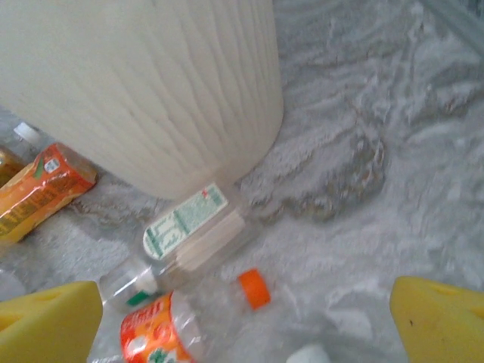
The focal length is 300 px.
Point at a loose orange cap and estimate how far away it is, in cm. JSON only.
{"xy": [255, 289], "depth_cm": 23.0}
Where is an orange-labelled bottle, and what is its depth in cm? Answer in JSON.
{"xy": [155, 340], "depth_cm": 20.8}
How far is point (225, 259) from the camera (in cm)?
28.0
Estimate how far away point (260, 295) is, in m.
0.229
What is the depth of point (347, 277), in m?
0.245
